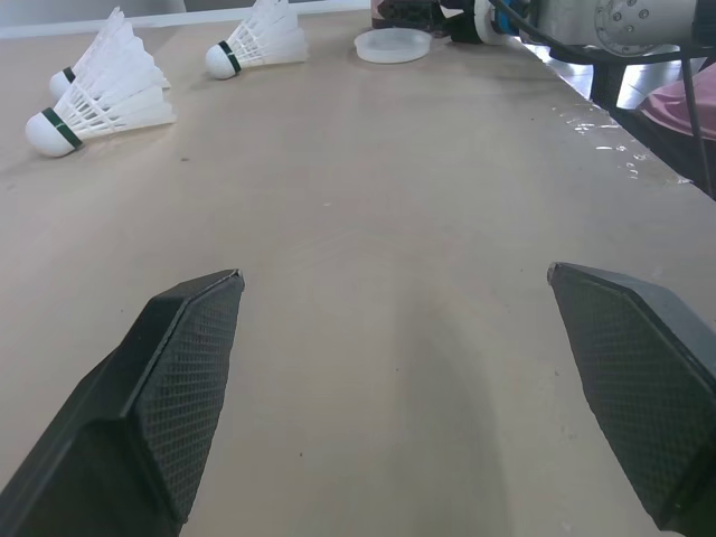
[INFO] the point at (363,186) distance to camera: 22 centimetres
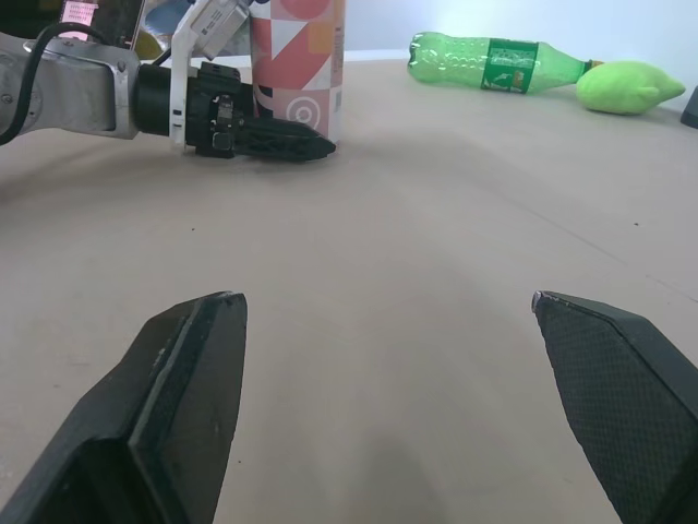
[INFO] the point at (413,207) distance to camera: 26 centimetres
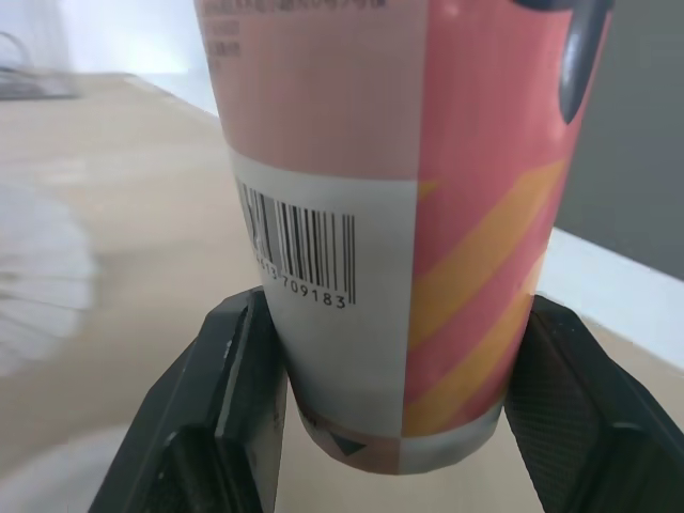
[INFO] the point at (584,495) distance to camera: 6 centimetres
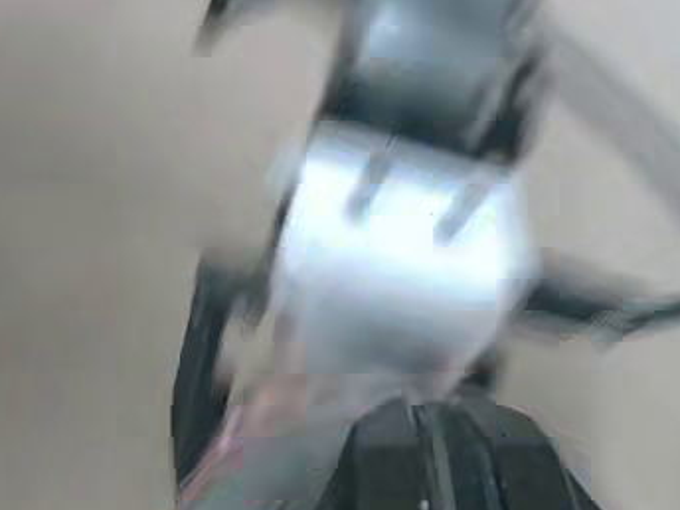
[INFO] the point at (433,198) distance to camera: 16 centimetres
